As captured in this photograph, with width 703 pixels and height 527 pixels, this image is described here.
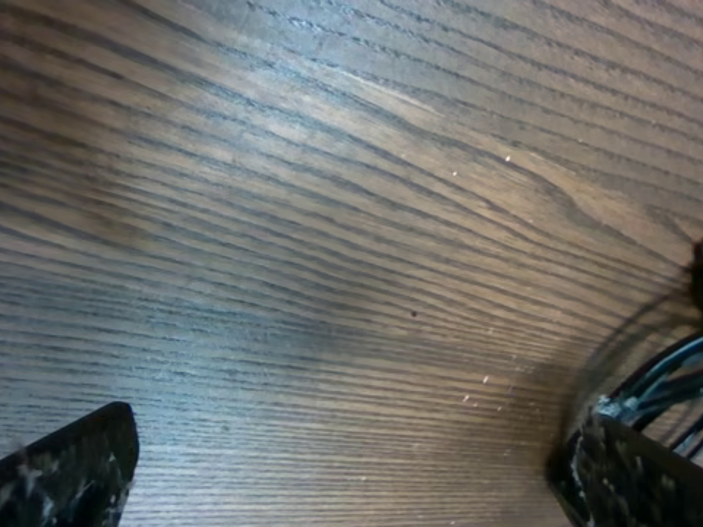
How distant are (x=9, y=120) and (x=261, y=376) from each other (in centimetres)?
9.4

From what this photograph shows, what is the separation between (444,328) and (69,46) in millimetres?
135

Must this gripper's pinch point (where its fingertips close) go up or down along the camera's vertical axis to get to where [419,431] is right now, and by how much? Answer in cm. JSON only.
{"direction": "down", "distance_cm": 3.2}

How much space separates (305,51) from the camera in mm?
119

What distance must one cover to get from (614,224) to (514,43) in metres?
0.083

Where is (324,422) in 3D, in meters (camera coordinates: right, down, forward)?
(-0.009, 0.056, 0.168)

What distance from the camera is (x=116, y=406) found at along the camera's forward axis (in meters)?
0.090

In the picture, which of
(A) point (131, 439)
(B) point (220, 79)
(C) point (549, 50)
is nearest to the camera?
(A) point (131, 439)

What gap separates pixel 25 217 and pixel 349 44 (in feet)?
0.292

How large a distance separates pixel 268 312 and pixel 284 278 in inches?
0.46

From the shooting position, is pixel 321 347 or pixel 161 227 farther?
pixel 321 347

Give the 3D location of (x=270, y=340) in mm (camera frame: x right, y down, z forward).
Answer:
(-25, 24, 148)

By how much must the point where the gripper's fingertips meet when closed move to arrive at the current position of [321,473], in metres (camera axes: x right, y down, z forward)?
(-0.013, 0.044, 0.082)

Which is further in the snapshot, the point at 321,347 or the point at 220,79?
the point at 321,347

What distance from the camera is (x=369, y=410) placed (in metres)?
0.173

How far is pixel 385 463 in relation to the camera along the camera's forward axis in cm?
18.7

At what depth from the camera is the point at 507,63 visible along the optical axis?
138 mm

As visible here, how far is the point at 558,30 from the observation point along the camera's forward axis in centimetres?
13.9

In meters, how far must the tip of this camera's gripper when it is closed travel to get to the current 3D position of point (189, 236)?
0.069

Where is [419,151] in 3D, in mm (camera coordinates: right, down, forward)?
(20, -33, 140)

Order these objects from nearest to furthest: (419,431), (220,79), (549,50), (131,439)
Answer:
(131,439) < (220,79) < (549,50) < (419,431)

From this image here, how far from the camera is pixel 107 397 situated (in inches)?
5.41

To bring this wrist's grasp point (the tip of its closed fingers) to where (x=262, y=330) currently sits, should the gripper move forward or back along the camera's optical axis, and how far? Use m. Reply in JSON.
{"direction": "forward", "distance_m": 0.051}

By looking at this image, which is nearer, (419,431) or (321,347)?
(321,347)

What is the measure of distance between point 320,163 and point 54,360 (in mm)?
89

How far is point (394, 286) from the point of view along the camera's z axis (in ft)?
0.510

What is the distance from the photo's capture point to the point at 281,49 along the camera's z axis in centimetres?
11.7
